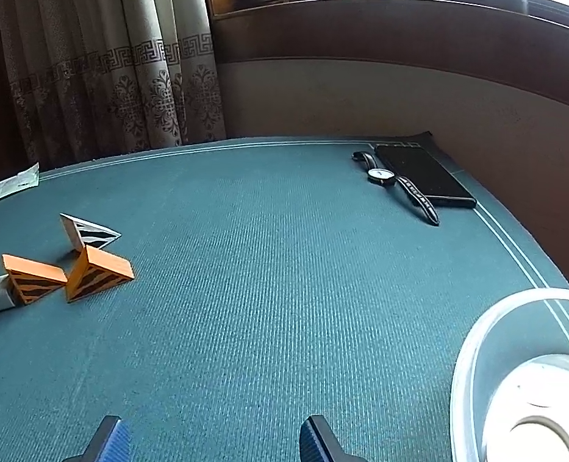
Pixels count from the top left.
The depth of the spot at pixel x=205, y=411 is 17.4cm.
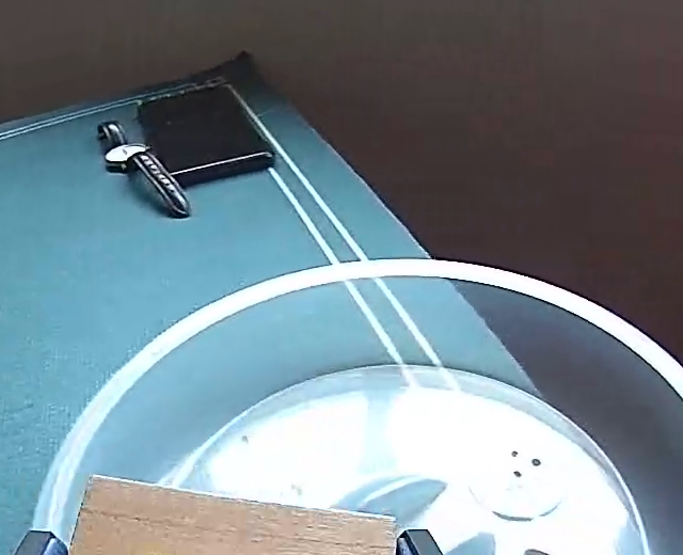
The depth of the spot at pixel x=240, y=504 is 11.2cm.
